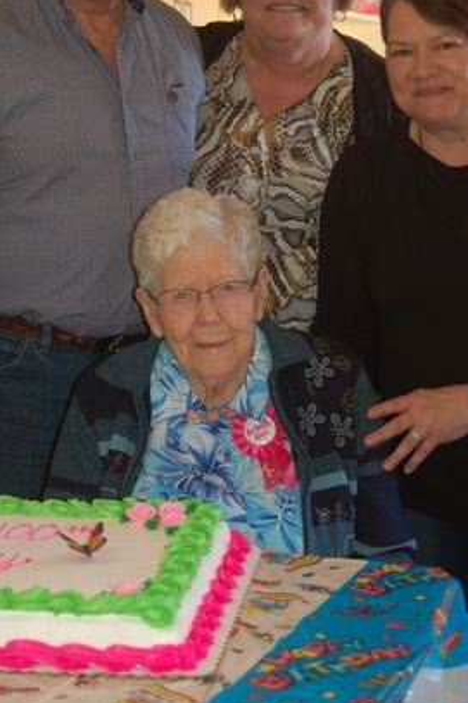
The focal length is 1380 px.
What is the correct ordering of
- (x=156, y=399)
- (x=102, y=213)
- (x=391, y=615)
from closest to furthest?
1. (x=391, y=615)
2. (x=156, y=399)
3. (x=102, y=213)

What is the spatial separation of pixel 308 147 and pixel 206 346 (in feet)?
1.95

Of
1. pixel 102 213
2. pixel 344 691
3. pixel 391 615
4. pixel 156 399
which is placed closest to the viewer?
pixel 344 691

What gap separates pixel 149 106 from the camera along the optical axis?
7.83 feet

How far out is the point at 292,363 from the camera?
1963mm

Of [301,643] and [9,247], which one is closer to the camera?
[301,643]

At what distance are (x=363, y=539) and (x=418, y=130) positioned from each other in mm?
653

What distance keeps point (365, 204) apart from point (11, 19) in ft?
2.20

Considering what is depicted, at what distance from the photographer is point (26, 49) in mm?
2260

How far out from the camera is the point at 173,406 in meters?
1.93

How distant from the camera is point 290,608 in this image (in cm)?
142

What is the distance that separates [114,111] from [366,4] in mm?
3813

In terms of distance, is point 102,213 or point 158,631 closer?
point 158,631

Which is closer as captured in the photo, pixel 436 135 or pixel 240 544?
pixel 240 544

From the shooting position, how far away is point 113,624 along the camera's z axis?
1248mm

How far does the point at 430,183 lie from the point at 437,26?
234mm

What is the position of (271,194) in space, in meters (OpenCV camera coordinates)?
(0.07, -0.27, 2.37)

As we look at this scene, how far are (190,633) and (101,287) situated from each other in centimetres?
111

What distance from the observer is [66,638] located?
49.5 inches

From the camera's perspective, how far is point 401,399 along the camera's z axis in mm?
1942

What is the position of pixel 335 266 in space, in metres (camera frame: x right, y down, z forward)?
(0.16, -0.13, 2.19)

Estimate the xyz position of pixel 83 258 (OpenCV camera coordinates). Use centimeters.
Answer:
(-25, -15, 229)

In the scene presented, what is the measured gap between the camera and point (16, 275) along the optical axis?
2.26m
